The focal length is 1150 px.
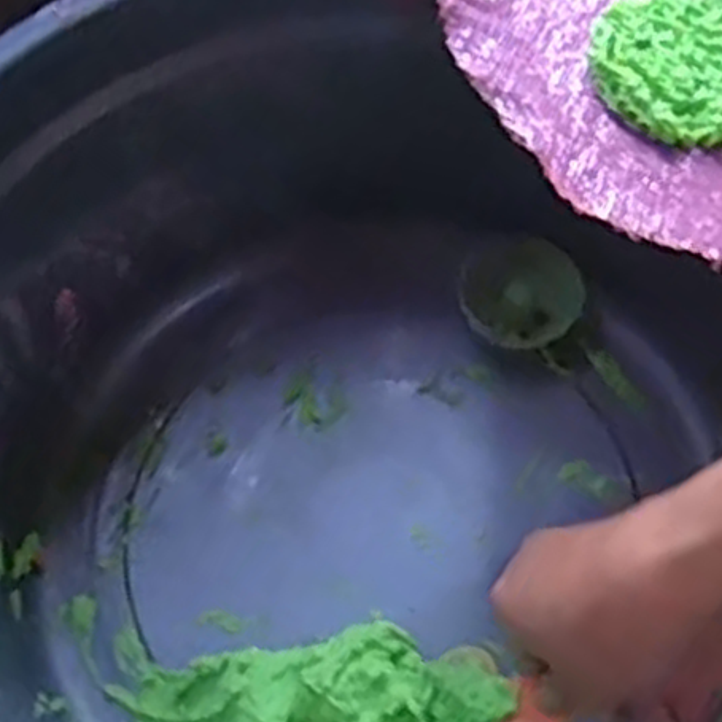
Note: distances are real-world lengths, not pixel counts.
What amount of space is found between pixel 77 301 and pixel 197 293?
66mm

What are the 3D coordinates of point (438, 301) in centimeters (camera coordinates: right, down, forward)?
(4.0, -3.0, 59.9)

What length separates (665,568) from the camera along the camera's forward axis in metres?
0.343

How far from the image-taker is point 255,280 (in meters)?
0.597

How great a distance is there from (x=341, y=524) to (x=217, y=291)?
0.447 feet

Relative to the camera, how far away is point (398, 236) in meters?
0.588

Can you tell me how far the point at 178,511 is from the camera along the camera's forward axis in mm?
559

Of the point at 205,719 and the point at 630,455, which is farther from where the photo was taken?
the point at 630,455

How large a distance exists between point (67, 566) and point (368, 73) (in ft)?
0.892

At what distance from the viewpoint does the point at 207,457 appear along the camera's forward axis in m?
0.570

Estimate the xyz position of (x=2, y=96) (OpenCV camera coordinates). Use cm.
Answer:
(-14.5, -10.7, 47.3)

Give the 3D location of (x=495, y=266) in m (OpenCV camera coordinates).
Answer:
(0.069, -0.048, 0.586)

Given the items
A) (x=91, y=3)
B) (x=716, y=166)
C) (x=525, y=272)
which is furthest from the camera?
(x=525, y=272)

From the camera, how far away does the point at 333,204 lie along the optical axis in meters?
0.579

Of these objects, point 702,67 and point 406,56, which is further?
point 406,56

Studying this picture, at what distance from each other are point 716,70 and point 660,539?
18.3cm

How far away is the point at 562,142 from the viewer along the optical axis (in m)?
0.413

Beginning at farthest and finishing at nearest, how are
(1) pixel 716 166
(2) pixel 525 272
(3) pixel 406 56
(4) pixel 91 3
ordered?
(2) pixel 525 272, (3) pixel 406 56, (4) pixel 91 3, (1) pixel 716 166

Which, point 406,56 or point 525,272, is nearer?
point 406,56

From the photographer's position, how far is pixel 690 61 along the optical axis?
43.0 cm

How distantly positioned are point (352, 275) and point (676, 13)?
0.217 metres

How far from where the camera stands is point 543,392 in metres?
0.576

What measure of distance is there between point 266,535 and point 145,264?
14.5 centimetres
